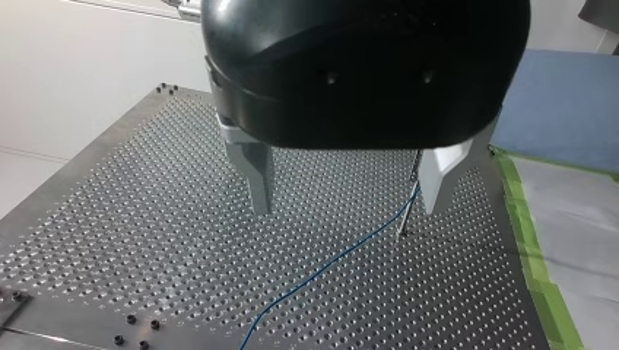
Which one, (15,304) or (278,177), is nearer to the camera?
(15,304)

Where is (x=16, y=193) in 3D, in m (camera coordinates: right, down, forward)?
(-1.147, 0.017, 1.712)

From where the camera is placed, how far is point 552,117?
1208mm

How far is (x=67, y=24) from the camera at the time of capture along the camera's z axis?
1.521 meters

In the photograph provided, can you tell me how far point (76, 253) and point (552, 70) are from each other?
132.4 centimetres

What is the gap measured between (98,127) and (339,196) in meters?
1.323

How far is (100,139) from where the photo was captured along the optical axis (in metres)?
0.855

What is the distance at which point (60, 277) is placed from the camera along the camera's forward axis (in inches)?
22.57

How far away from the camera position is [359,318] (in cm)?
58.8

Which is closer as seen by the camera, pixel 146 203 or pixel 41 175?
pixel 146 203

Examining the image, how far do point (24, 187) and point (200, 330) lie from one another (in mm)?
1576

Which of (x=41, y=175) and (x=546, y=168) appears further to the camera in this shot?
(x=41, y=175)

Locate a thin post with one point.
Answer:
(408, 209)

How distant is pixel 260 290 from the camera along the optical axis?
1.974ft

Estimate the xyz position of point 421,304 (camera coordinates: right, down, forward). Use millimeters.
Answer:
(150, 162, 624)

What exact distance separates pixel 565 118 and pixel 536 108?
0.078 meters

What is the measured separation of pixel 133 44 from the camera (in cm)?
153.1

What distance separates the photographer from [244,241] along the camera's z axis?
2.226 feet
